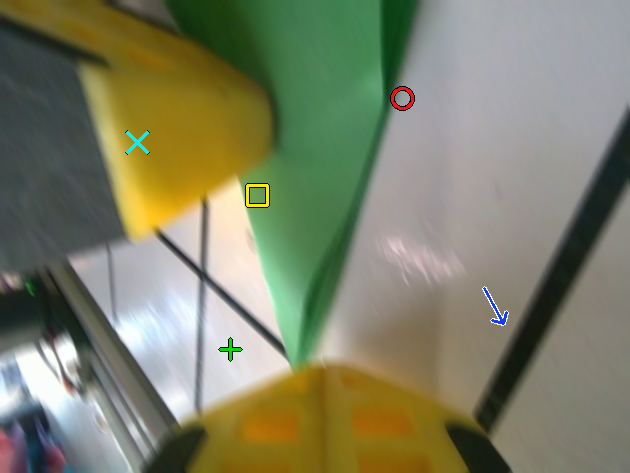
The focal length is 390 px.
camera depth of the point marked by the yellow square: 104 millimetres
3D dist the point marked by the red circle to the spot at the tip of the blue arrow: 43 millimetres
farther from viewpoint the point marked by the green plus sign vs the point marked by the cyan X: the point marked by the green plus sign
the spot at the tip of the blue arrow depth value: 66 millimetres
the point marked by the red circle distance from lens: 70 millimetres
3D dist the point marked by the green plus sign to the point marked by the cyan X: 88 millimetres
